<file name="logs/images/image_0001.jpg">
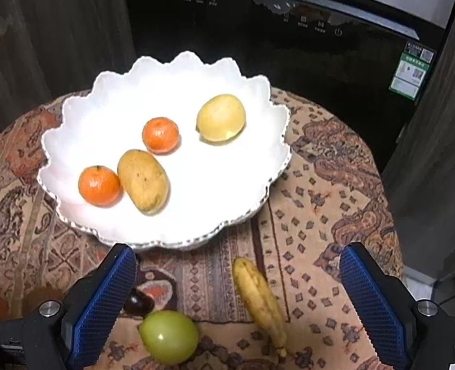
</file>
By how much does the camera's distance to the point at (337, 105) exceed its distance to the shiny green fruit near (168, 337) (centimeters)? Roughly 25.3 cm.
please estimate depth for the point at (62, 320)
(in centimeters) Roughly 6.9 cm.
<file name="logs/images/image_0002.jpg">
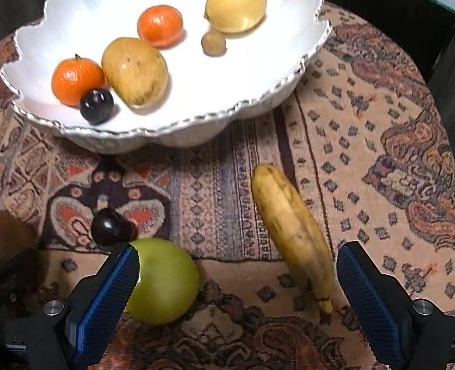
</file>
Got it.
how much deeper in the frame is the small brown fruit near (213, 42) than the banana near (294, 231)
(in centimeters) Roughly 8.6 cm.
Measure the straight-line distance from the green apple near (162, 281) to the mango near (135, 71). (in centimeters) Roughly 15.6 cm.
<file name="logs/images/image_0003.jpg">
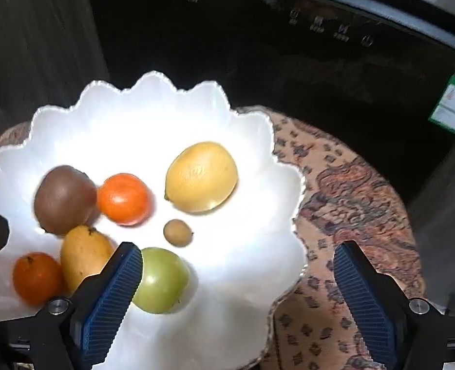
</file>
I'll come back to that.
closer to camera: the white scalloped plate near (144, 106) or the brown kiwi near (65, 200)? The brown kiwi.
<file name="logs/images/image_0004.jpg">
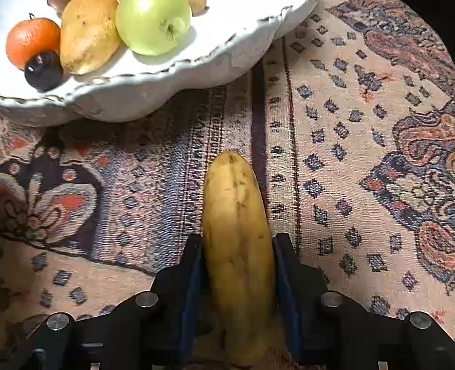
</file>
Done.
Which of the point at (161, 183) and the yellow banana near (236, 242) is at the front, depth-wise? The yellow banana near (236, 242).
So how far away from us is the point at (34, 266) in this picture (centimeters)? Roughly 13.7 cm.
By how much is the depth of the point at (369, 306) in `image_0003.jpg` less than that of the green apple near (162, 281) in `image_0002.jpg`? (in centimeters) 6.0 cm.
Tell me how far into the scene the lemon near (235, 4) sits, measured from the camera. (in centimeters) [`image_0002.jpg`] Roughly 23.8 cm.
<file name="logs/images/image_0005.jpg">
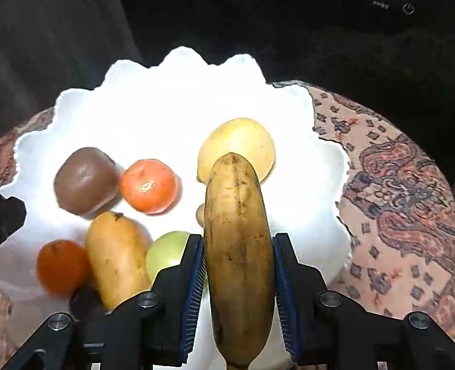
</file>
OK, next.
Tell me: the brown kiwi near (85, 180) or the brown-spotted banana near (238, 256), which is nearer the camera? The brown-spotted banana.
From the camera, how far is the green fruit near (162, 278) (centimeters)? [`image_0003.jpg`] Roughly 19.4 cm.
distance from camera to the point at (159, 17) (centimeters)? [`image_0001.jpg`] Roughly 52.4 cm.
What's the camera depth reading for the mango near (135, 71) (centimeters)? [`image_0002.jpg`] Roughly 21.2 cm.
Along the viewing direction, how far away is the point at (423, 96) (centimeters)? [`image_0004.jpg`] Roughly 16.8 cm.
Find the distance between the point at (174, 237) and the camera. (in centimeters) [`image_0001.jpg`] Roughly 29.2 cm.
